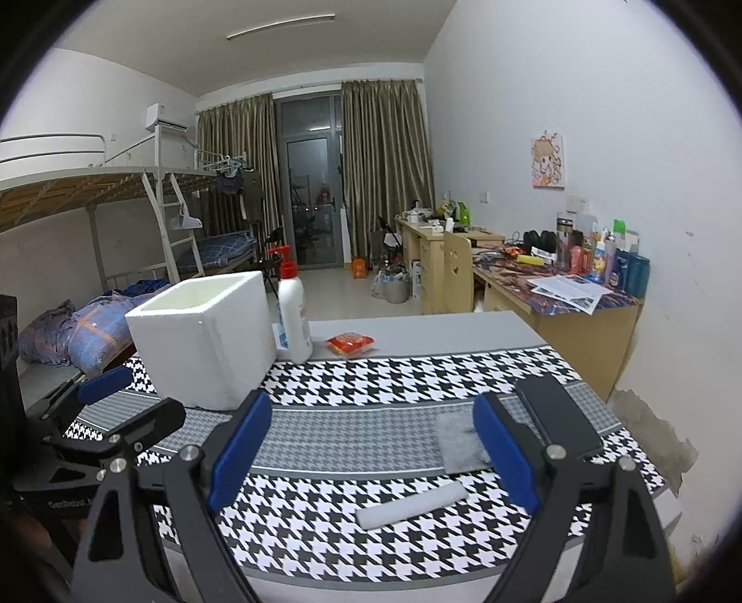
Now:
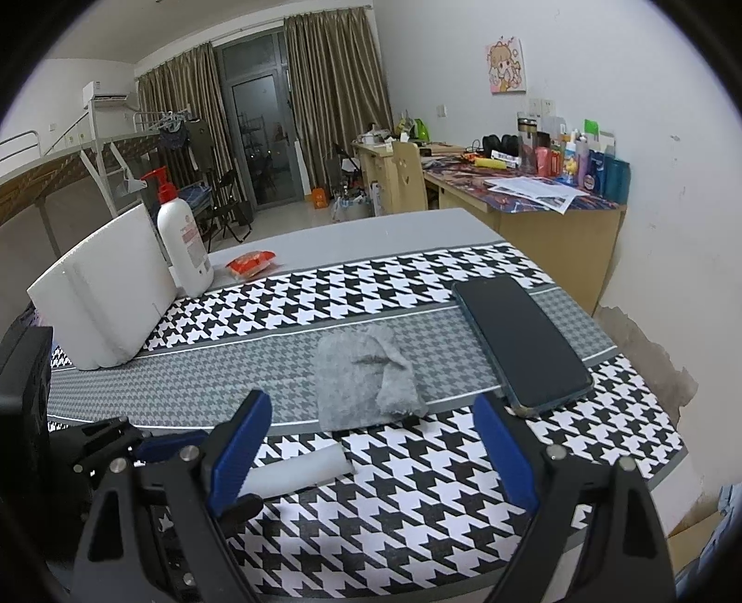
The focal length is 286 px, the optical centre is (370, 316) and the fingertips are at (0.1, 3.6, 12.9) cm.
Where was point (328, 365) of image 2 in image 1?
[447, 433]
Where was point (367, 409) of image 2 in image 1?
[474, 460]
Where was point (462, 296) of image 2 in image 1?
[522, 390]
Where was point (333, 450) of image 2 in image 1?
[455, 485]
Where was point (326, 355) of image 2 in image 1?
[445, 426]
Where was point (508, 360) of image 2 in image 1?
[552, 432]
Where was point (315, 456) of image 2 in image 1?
[443, 489]
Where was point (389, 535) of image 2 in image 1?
[491, 532]
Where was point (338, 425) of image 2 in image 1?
[457, 469]
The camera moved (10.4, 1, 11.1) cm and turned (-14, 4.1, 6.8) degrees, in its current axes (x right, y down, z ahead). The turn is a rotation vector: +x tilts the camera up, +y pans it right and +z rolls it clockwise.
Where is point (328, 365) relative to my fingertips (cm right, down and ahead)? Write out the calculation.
Match in image 1: (447, 433)
Lens distortion: too large to triangulate
Estimated depth ≈ 20.3 cm
Right of the camera ≈ -3.1 cm
Down from the camera ≈ 3.6 cm
Offset = (right, down, depth) − fingertips = (-3.1, 3.6, 20.3) − (0.1, 3.6, 12.9) = (-3.2, 0.0, 7.4) cm
Between the fingers? no
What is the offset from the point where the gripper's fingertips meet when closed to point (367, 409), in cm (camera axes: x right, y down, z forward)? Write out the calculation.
Match in image 1: (474, 460)
Lens distortion: too large to triangulate
Estimated depth ≈ 18.1 cm
Right of the camera ≈ -0.2 cm
Down from the camera ≈ 6.1 cm
Offset = (right, down, depth) − fingertips = (-0.2, 6.1, 18.1) − (0.1, 3.6, 12.9) = (-0.3, 2.5, 5.2) cm
Between the fingers? no
